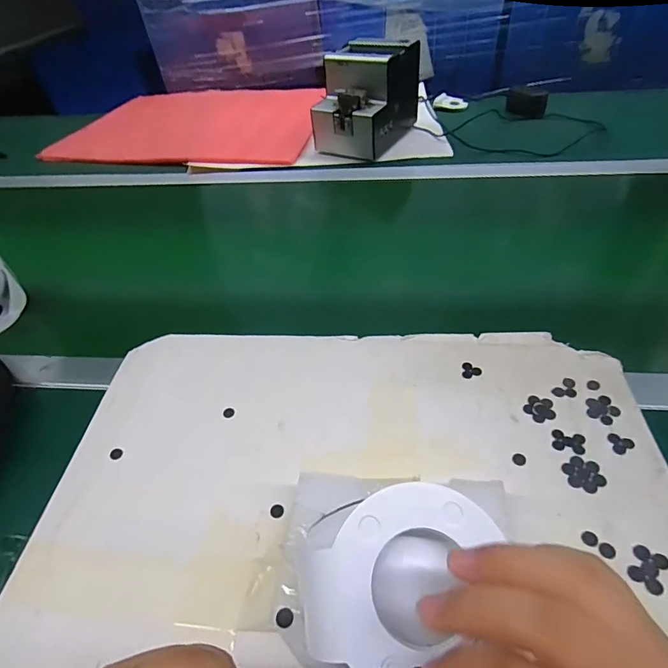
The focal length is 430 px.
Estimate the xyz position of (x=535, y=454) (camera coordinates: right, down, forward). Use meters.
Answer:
(0.165, 0.099, 0.355)

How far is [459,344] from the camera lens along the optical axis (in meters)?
0.438

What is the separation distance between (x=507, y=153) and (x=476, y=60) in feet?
1.335

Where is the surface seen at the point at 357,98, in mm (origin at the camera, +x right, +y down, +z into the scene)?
(40, -394, 723)

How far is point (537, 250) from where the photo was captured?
1.145 metres

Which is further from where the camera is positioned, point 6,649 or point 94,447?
point 94,447

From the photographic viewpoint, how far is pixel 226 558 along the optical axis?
318mm

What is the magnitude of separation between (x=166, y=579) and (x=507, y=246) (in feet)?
3.817

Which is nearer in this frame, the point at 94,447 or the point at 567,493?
the point at 567,493

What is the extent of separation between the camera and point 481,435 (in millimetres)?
371

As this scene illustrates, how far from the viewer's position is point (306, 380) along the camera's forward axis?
0.418 meters

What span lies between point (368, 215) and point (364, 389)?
0.998 meters

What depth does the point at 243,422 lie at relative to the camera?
0.401 metres

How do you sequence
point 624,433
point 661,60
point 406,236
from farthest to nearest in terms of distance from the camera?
1. point 406,236
2. point 661,60
3. point 624,433

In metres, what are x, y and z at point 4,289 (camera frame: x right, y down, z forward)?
(-0.393, -0.054, 0.514)

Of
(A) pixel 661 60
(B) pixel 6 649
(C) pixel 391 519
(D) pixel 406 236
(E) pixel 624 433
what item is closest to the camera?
(C) pixel 391 519

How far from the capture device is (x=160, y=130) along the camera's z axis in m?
1.049

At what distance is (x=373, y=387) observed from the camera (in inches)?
16.04

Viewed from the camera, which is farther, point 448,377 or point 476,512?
point 448,377

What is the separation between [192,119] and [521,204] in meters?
0.883

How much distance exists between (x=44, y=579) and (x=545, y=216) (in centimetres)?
121.2

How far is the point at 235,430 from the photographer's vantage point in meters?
0.397

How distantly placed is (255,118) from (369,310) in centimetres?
65.2
